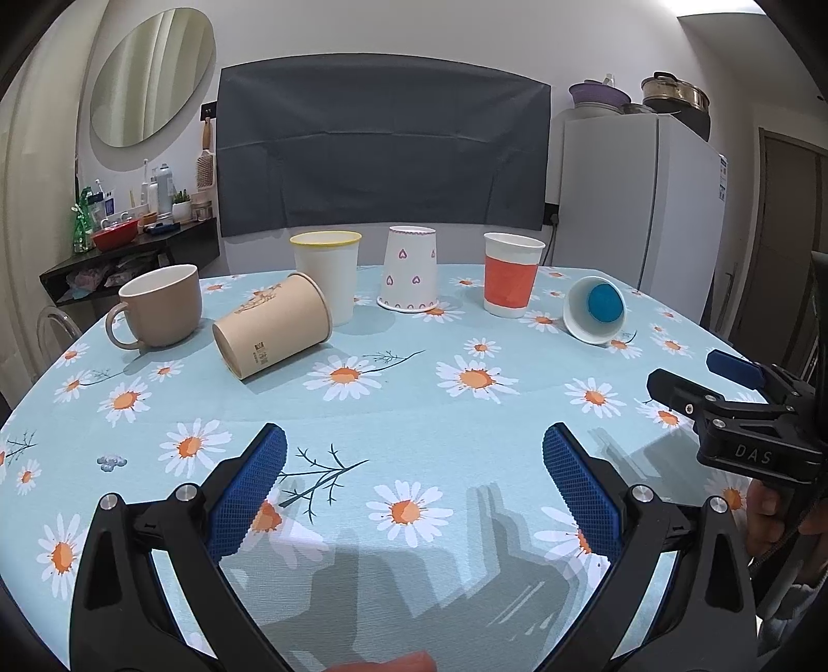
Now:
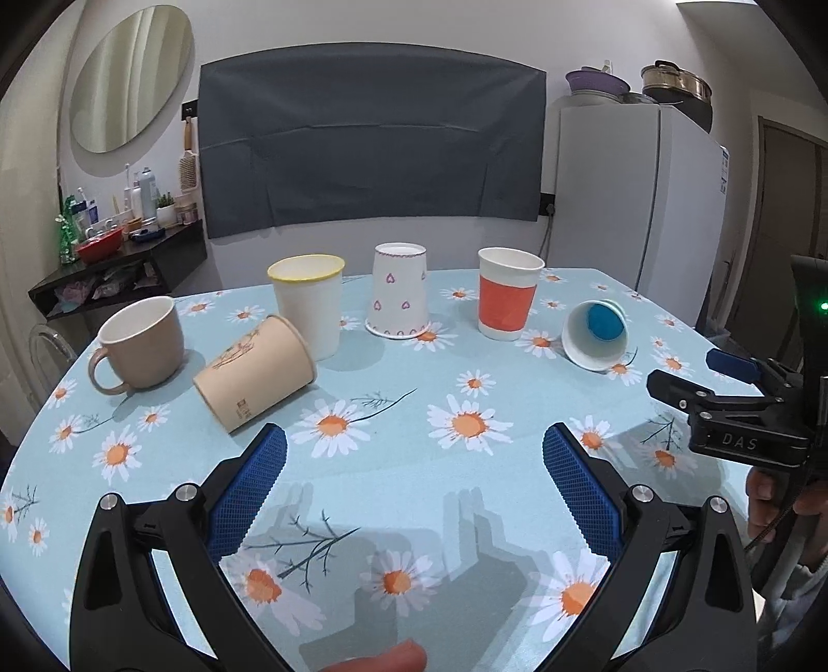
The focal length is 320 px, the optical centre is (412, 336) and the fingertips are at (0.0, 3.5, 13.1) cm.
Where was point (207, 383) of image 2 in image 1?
[227, 326]
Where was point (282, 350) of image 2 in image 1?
[302, 301]
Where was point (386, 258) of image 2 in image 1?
[400, 235]
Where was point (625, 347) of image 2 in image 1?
[625, 327]
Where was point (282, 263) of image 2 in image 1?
[303, 237]
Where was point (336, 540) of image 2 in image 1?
[343, 471]
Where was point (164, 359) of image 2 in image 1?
[182, 320]
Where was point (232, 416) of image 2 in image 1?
[249, 359]
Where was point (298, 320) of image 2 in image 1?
[316, 284]
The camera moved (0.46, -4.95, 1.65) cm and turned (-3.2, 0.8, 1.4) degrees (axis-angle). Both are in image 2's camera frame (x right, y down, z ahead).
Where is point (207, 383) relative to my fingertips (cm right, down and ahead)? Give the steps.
Match in image 1: (227, 326)
Lens distortion: too large to triangulate
Depth by eye ≈ 19.0 cm
Right of the camera ≈ -14.5 cm
Down from the camera ≈ 3.3 cm
From the fingertips = (right, down, depth) − fingertips = (-14.5, 3.3, 19.0) − (0.0, 3.5, 13.1) = (-14.5, -0.2, 5.9) cm
Between the fingers? no
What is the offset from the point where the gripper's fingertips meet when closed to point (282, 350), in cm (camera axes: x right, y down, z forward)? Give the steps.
Match in image 1: (302, 301)
Lens distortion: small
Without the rotation = (302, 301) rotated by (3.2, -0.8, -1.4) degrees = (295, 285)
Shift in y = 285 − 350 = -65 px
Pixels from centre = 285 − 336 = -51 px
Depth = (focal length × move down − pixels from centre × move ahead) / shift = (320 × (-4.95) − (-51) × 1.65) / (-65) = (-1584 − (-84.15)) / (-65) = -1499.85 / (-65) = 23.1 cm
Right of the camera ≈ -10.0 cm
Down from the camera ≈ 1.1 cm
From the fingertips = (right, down, depth) − fingertips = (-10.0, 1.1, 23.1) − (0.0, 3.5, 13.1) = (-10.0, -2.4, 10.0) cm
Between the fingers? no
